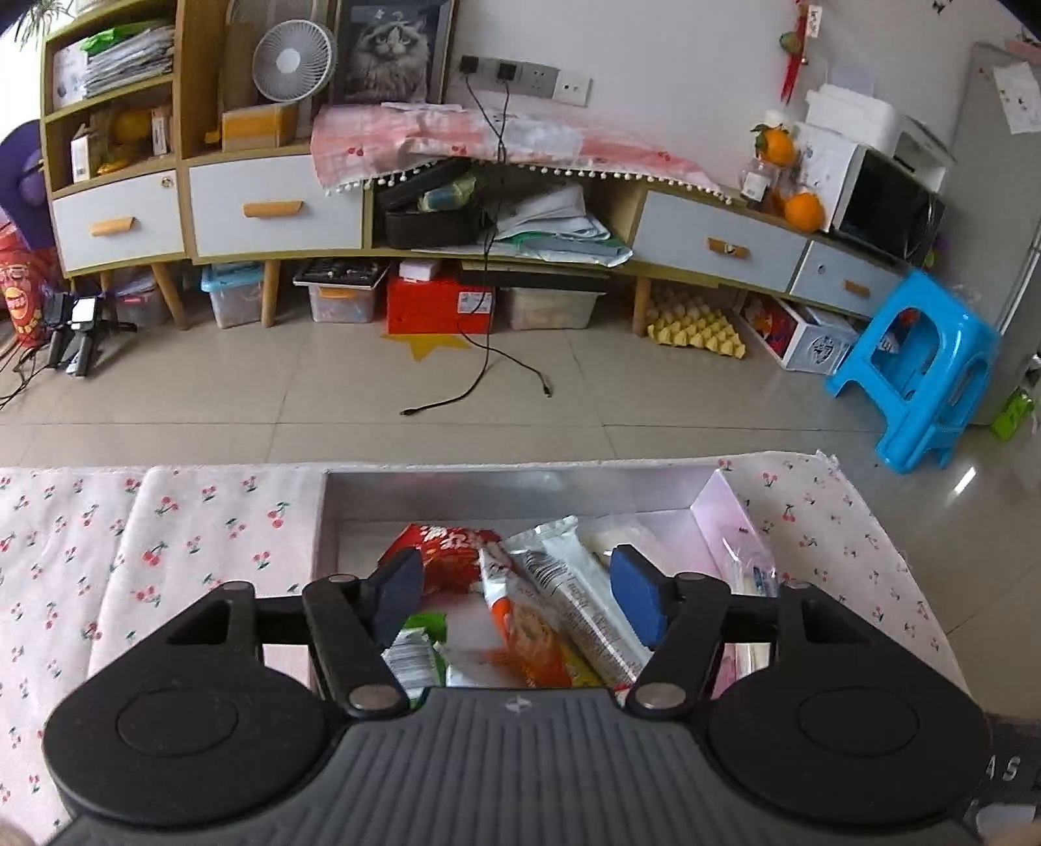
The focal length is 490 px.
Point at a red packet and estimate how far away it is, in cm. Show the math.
Position in the image: (446, 550)
Edge pixels: (436, 594), (441, 526)
Size in pixels = √((441 - 436)² + (594 - 526)²) = 68 px
Physical size ≈ 3.5 cm
Depth = focal length × physical size / size in pixels = 490 × 3.5 / 68 = 25.2 cm
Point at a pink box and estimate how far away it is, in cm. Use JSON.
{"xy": [728, 508], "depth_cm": 29.0}
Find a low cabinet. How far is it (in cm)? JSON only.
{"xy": [273, 202], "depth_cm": 73.7}
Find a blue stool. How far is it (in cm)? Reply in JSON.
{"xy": [918, 364], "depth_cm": 105.6}
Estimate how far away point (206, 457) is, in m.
0.686
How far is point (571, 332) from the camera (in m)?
1.100
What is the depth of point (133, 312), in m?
0.834
